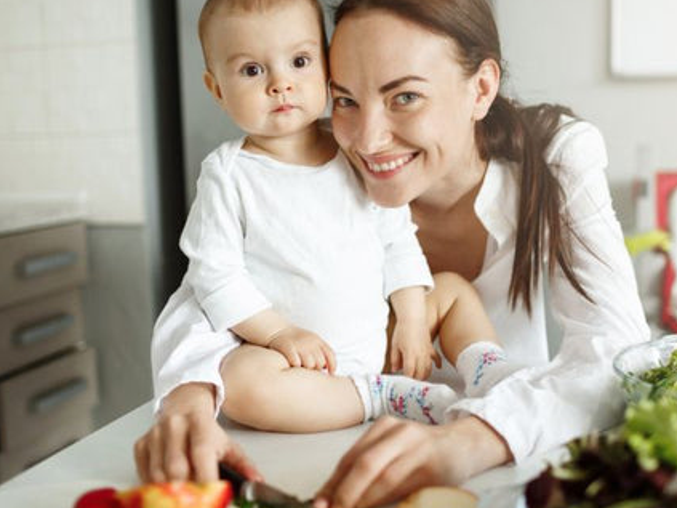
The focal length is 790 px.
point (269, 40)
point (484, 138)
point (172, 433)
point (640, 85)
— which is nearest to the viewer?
point (172, 433)

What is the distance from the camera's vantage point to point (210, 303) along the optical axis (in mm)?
789

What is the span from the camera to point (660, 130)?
8.47 feet

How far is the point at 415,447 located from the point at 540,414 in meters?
0.14

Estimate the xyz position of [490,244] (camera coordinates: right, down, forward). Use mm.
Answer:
(198, -13, 1023)

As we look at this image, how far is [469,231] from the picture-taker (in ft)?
3.53

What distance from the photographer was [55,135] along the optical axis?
210 cm

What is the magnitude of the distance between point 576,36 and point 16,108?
1.61 metres

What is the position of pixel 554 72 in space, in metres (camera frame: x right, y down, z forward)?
(0.64, -0.53, 2.30)

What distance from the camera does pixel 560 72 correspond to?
7.70 ft

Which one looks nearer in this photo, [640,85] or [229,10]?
[229,10]

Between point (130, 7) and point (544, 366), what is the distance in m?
1.55

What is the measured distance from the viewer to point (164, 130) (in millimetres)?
2024

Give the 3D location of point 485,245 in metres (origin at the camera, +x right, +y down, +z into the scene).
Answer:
(0.20, -0.01, 1.05)

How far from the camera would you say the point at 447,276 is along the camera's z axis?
0.98m

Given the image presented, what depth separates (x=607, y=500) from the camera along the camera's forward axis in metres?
0.44

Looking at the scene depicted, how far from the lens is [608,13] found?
95.4 inches

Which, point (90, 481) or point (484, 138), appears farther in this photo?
point (484, 138)

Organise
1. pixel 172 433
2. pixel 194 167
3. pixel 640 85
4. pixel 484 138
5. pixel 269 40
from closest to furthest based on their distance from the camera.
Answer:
pixel 172 433 → pixel 269 40 → pixel 484 138 → pixel 194 167 → pixel 640 85

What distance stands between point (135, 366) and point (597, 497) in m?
1.84

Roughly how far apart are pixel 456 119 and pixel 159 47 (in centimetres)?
133

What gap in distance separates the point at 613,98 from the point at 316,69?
1947mm

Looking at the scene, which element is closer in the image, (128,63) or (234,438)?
(234,438)
